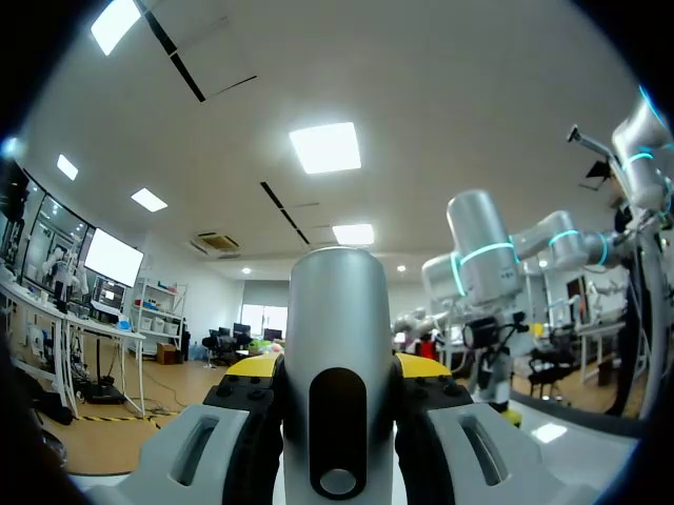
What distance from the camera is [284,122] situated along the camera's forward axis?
5.425 feet

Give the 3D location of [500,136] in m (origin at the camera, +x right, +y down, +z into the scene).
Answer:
(1.547, -1.219, 1.512)

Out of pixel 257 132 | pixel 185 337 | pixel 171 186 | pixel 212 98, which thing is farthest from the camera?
pixel 185 337

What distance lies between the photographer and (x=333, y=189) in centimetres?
259.2

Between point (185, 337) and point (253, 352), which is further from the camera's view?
point (185, 337)

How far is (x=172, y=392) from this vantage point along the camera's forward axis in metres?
1.75

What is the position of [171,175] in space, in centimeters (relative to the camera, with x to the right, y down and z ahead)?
(-217.3, -108.8, 205.6)

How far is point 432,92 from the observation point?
128.4cm

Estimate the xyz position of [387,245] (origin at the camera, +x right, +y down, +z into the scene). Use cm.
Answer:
(80.8, -27.2, 399.0)

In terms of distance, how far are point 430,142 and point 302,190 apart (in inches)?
62.15

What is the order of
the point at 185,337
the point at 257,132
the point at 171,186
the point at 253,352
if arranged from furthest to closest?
the point at 185,337 > the point at 171,186 > the point at 253,352 > the point at 257,132

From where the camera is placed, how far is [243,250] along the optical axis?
4369 mm

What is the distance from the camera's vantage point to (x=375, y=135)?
1.80m

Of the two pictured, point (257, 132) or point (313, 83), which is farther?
point (257, 132)

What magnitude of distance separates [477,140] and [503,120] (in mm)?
377

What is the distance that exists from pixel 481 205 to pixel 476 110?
1.84 meters

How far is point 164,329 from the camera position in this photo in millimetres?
3257

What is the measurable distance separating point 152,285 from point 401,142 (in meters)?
4.68

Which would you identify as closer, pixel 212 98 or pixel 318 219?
pixel 212 98

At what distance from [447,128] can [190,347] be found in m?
6.05

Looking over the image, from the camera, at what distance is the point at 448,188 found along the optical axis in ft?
7.95

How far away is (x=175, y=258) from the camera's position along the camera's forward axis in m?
4.02

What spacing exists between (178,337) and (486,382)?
5065mm
